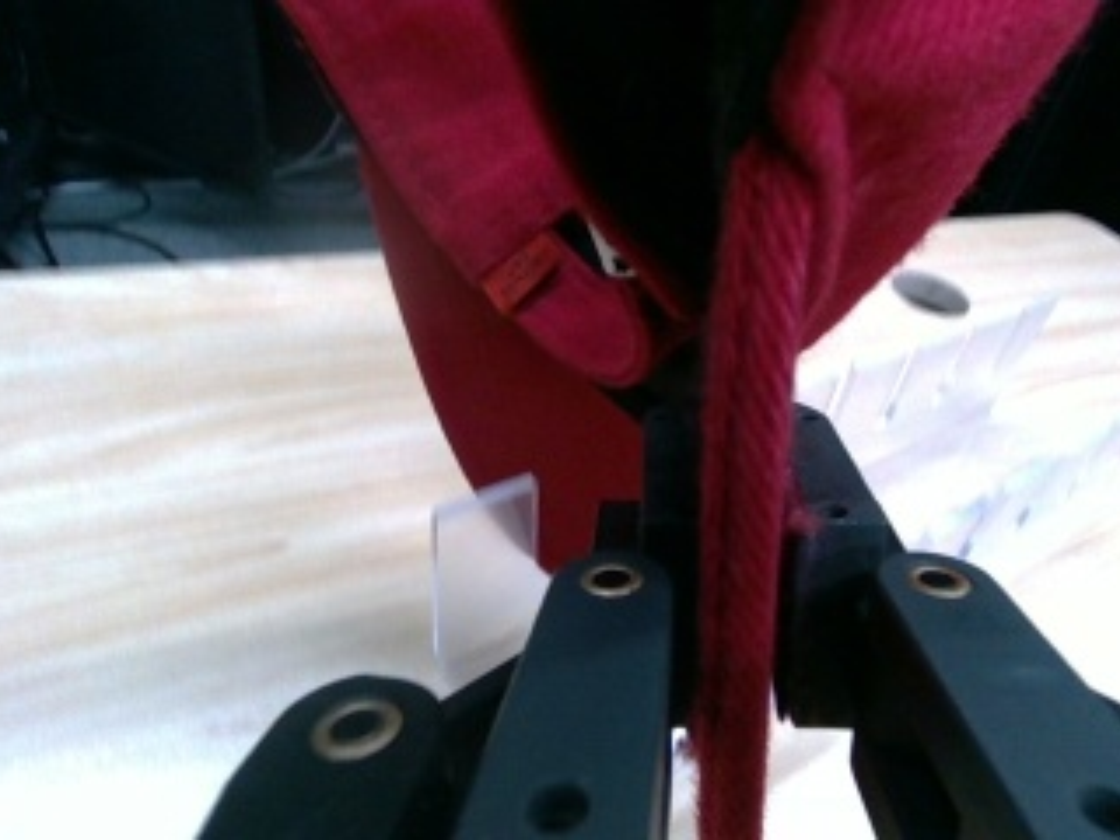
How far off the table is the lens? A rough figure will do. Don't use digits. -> twenty-one centimetres
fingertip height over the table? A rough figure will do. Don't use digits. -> thirteen centimetres
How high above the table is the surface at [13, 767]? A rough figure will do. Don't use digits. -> zero centimetres
